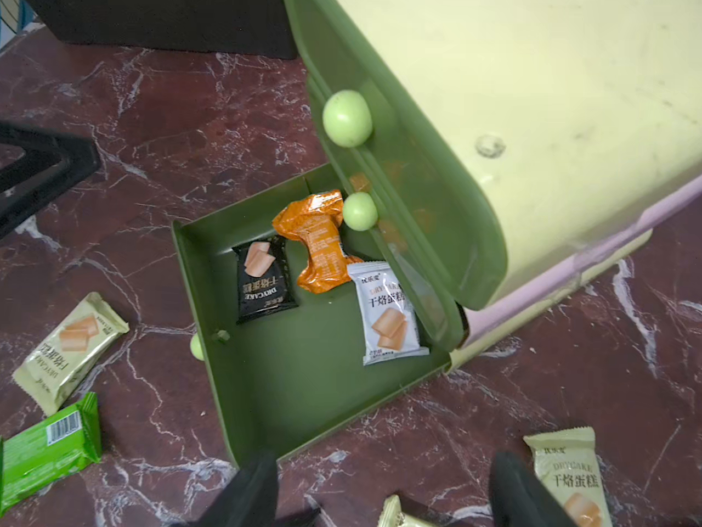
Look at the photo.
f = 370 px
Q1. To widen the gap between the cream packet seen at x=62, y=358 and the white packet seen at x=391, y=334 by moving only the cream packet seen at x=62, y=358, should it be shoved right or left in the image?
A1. Left

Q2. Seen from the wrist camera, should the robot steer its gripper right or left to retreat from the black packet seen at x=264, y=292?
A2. Right

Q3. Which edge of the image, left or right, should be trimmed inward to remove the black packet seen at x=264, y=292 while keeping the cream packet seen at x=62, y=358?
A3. Right

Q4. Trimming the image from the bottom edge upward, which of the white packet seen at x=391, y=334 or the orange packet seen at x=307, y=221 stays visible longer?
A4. The orange packet

